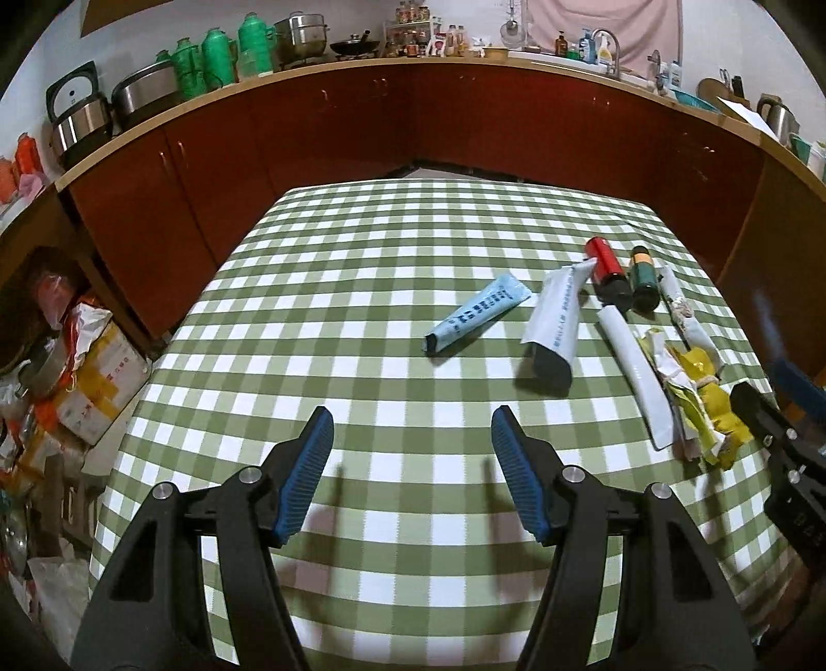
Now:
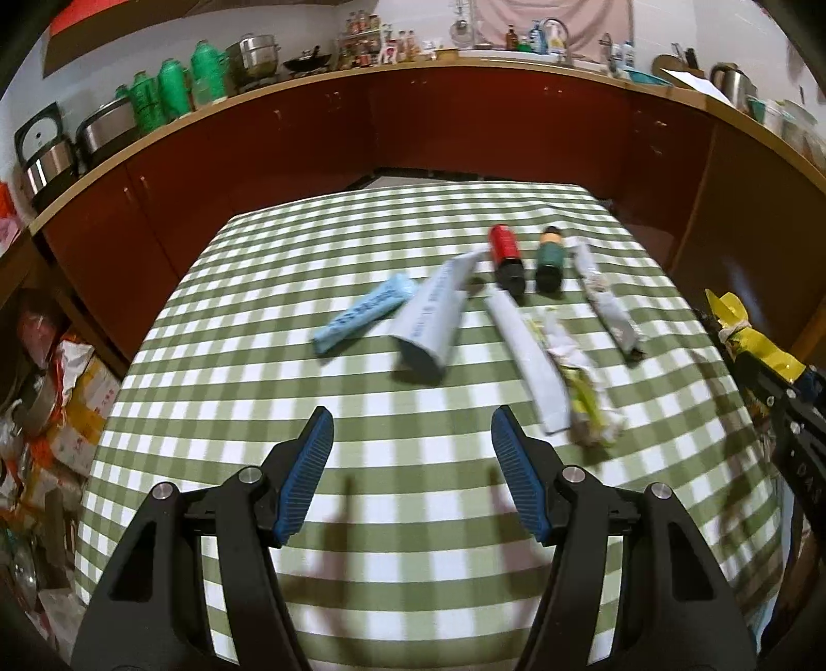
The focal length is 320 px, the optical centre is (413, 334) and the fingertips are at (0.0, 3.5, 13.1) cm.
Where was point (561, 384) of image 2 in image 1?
[668, 402]
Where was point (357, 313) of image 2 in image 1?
[476, 311]
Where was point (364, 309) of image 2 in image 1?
[482, 308]
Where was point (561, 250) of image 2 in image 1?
[653, 271]
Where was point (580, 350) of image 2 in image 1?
[683, 372]
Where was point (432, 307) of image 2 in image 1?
[564, 316]
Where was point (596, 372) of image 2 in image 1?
[697, 393]
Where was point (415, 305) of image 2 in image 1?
[547, 310]
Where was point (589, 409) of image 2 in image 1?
[702, 427]
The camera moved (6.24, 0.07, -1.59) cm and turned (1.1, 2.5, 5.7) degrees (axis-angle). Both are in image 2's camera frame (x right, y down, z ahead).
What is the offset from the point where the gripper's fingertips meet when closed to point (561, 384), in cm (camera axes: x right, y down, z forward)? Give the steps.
Same point in image 1: (668, 402)
Lens distortion: too large to triangulate
Estimated depth ≈ 15.5 cm
Right of the camera ≈ 7.9 cm
Down from the camera ≈ 2.7 cm
Offset = (right, down, depth) − fingertips = (7.9, 2.7, 15.5) − (0.0, 3.5, 13.1) = (7.9, -0.8, 2.4) cm
Between the fingers? no
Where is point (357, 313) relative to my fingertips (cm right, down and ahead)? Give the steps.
Same point in image 1: (476, 311)
Lens distortion: small
Corrected for the turn = (476, 311) rotated by (-1.1, -2.5, -5.7) degrees = (459, 312)
Shift in x = 459 − 357 = 102 px
Pixels from centre = 459 − 413 = 46 px
Depth = (focal length × move right − pixels from centre × move ahead) / shift = (320 × 6.24 − 46 × (-1.59)) / 102 = (1996.8 − (-73.14)) / 102 = 2069.94 / 102 = 20.3 cm
Right of the camera = (x − centre x) × depth / focal length = (357 − 413) × 20.3 / 320 = -3.6 cm
Down from the camera = (y − centre y) × depth / focal length = (313 − 334) × 20.3 / 320 = -1.3 cm
Offset = (right, down, depth) − fingertips = (-3.6, -1.3, 20.3) − (0.0, 3.5, 13.1) = (-3.6, -4.8, 7.2) cm
Between the fingers? no
